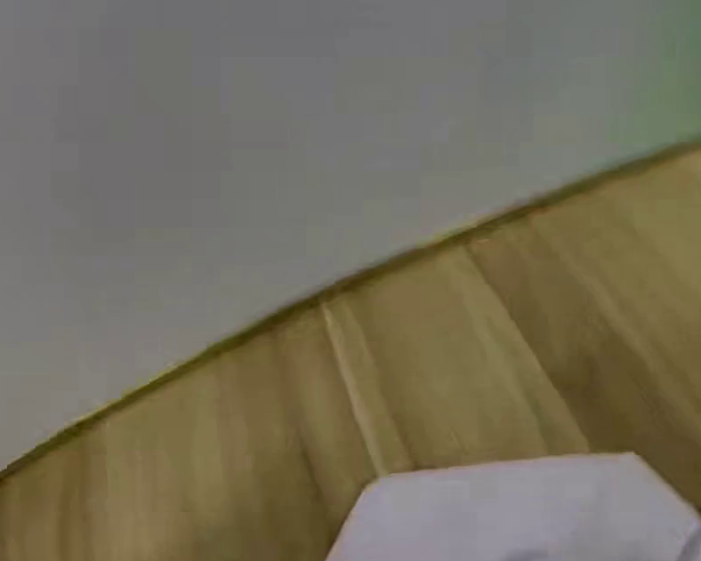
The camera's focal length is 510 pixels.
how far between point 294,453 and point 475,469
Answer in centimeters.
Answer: Approximately 7.0 cm
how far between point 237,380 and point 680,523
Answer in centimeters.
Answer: Approximately 17.8 cm
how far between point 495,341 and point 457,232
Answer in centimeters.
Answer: Approximately 6.5 cm
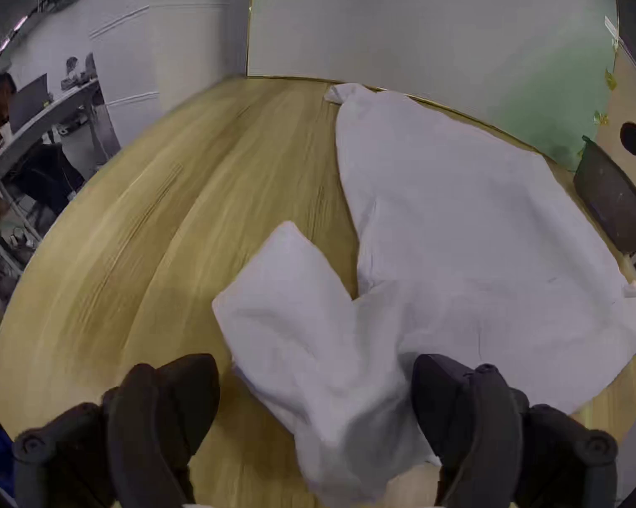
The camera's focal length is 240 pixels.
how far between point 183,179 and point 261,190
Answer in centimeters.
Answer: Approximately 8.4 cm
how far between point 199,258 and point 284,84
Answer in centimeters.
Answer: Approximately 44.5 cm
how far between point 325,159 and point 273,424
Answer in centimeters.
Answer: Approximately 23.3 cm
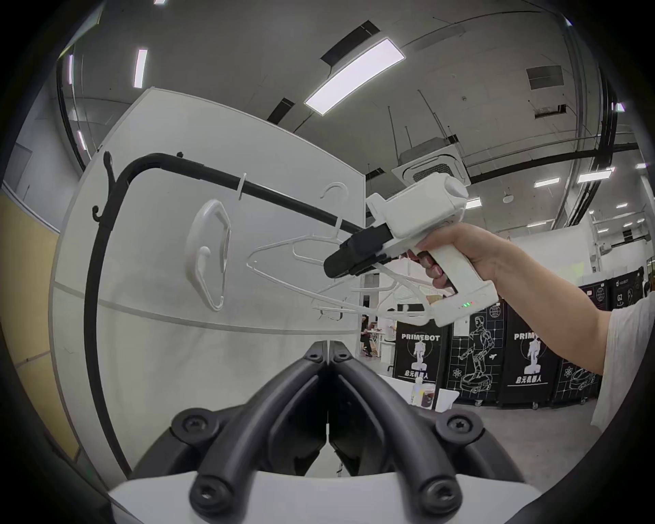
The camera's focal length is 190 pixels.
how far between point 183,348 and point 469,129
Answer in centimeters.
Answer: Approximately 461.9 cm
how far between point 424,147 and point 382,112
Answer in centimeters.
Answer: Approximately 128.0 cm
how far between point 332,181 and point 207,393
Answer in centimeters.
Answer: Approximately 88.8 cm
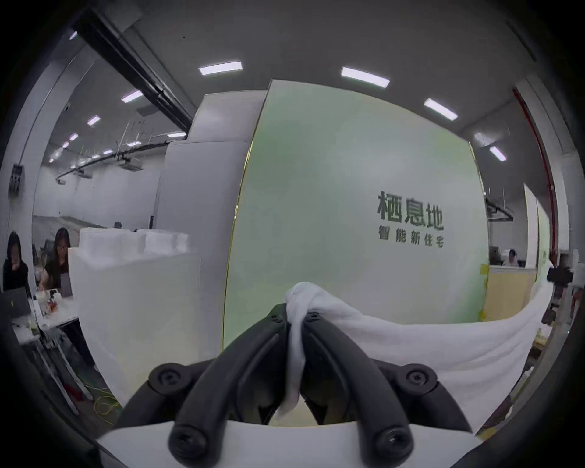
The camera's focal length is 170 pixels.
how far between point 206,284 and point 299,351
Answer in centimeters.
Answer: Approximately 39.6 cm
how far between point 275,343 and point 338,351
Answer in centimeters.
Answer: Approximately 3.1 cm
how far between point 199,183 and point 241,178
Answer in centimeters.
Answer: Approximately 11.8 cm
